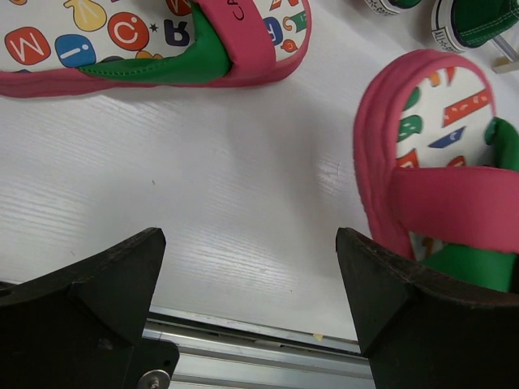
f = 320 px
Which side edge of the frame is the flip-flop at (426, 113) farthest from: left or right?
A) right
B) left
B) left
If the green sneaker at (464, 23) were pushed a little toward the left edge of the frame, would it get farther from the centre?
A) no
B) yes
A) no
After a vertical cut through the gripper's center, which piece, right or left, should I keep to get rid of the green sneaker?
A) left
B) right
A) left
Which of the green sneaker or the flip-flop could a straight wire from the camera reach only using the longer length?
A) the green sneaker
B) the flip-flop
A) the green sneaker
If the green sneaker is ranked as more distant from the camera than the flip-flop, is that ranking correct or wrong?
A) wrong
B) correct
B) correct
